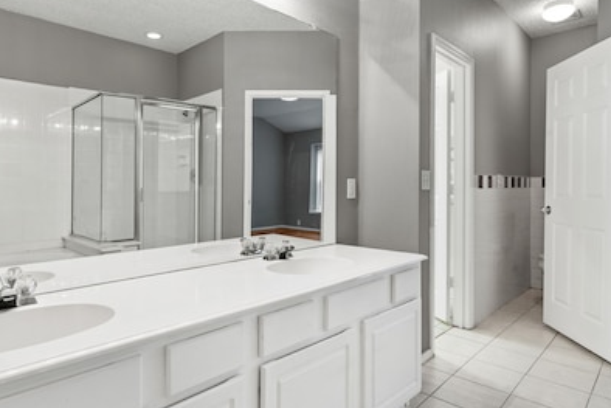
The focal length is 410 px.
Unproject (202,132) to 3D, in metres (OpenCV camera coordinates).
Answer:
(-0.42, -0.29, 1.60)

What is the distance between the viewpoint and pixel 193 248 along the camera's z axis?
1590mm

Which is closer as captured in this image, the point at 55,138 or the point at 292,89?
the point at 55,138

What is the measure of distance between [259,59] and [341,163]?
2.59 feet

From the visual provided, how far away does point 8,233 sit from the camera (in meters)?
1.14

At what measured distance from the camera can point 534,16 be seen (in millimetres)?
3864

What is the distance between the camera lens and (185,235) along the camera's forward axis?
5.15ft

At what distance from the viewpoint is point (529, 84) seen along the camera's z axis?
175 inches

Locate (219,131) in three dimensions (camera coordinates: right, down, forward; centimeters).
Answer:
(-36, -31, 166)

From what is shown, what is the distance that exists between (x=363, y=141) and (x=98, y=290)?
68.5 inches

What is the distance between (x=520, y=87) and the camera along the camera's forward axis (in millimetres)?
4147

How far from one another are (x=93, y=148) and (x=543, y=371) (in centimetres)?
271

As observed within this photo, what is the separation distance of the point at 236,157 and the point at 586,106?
2436 mm

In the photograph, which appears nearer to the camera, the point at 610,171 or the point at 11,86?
the point at 11,86

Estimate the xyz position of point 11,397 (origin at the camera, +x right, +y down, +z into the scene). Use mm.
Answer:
(-530, 347, 718)

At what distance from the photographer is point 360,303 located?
158 cm

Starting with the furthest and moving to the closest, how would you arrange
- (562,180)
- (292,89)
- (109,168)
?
(562,180)
(292,89)
(109,168)

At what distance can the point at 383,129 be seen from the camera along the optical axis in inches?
97.3

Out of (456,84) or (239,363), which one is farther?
(456,84)

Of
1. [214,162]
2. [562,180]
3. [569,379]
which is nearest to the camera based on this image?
[214,162]

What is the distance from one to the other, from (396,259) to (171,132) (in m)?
1.10

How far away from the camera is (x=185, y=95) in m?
1.52

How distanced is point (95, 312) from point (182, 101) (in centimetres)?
81
